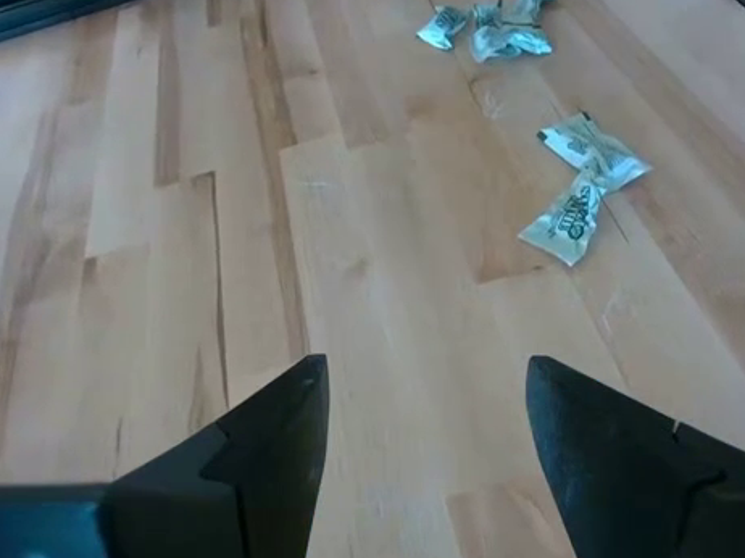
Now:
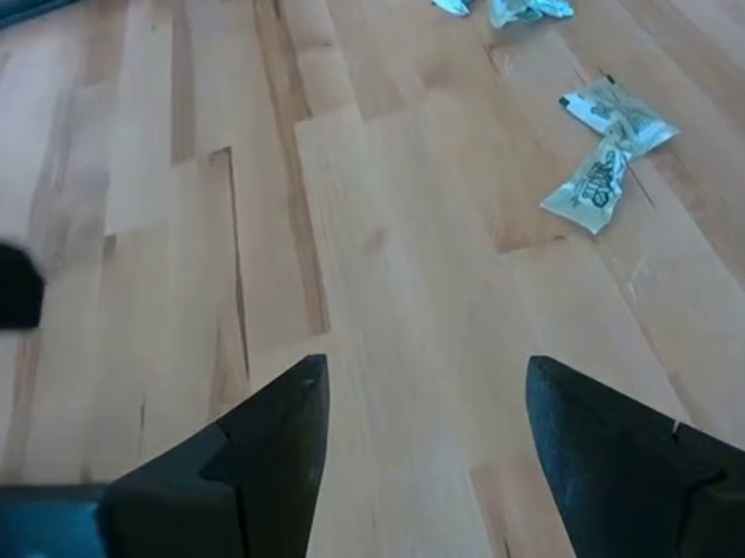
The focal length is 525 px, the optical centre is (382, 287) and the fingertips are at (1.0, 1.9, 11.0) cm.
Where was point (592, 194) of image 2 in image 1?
[567, 227]
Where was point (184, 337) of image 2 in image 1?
[163, 361]
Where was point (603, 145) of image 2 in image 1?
[579, 180]
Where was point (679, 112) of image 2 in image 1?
[651, 149]
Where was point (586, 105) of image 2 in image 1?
[562, 140]
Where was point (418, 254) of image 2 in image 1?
[399, 282]
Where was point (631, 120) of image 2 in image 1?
[606, 156]
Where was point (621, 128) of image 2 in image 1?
[596, 163]
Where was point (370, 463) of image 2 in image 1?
[348, 491]
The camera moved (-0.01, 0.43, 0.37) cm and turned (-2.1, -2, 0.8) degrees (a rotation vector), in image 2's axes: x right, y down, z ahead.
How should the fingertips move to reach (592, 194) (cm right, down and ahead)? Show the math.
In image 1: (567, 227)
Lens distortion: small
With the camera's turn undone = (567, 227) rotated by (2.1, 2, -0.8) degrees = (588, 204)
Disparity in y = 204 − 194 = 10 px
Pixels from centre = 204 − 287 = -83 px
Depth = (focal length × move down − pixels from centre × move ahead) ÷ disparity = (525 × 0.43 − (-83) × 0.37) ÷ 10 = (225.75 − (-30.71)) ÷ 10 = 256.46 ÷ 10 = 25.6 cm
Right of the camera = (x − centre x) × depth ÷ focal length = (592 − 382) × 25.6 ÷ 525 = 10.2 cm
Down from the camera = (y − centre y) × depth ÷ focal length = (194 − 287) × 25.6 ÷ 525 = -4.5 cm
Offset = (right, down, depth) − fingertips = (10.2, -4.5, 25.6) − (1.0, 1.9, 11.0) = (9.2, -6.4, 14.6) cm
If I closed now, would that point be between the fingertips? no
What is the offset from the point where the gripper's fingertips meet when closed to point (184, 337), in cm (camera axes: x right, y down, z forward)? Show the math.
In image 1: (163, 361)
Lens distortion: small
With the camera's turn undone = (163, 361) rotated by (2.1, 2, -0.8) degrees = (186, 343)
Disparity in y = 343 − 337 = 6 px, too small to triangulate
Estimated depth ≈ 26.9 cm
Right of the camera = (x − centre x) × depth ÷ focal length = (184 − 382) × 26.9 ÷ 525 = -10.1 cm
Down from the camera = (y − centre y) × depth ÷ focal length = (337 − 287) × 26.9 ÷ 525 = 2.6 cm
Offset = (right, down, depth) − fingertips = (-10.1, 2.6, 26.9) − (1.0, 1.9, 11.0) = (-11.1, 0.7, 15.9) cm
If I closed now, would that point be between the fingertips? no
